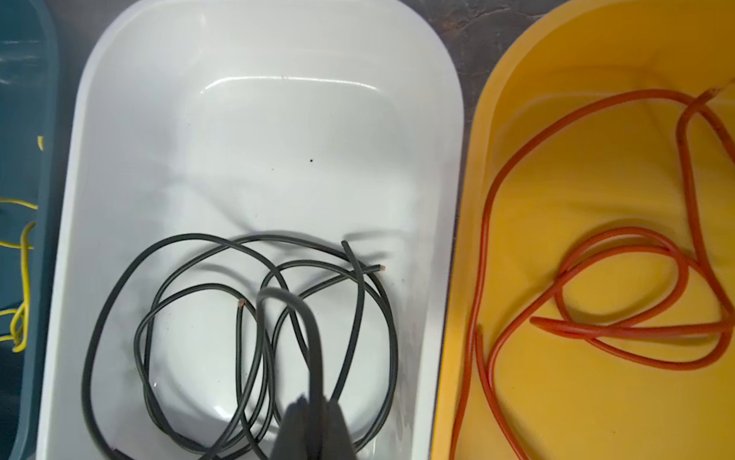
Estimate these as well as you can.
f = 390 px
Comparing the spot at (698, 304) with the spot at (630, 43), the nearer to the camera is the spot at (630, 43).
The range from the camera to the spot at (448, 66) is 139 mm.
Of the spot at (394, 367) and the spot at (437, 96), the one in front from the camera's view is the spot at (437, 96).
The distance separating the spot at (316, 227) and the spot at (448, 66) is roughly 104 mm.
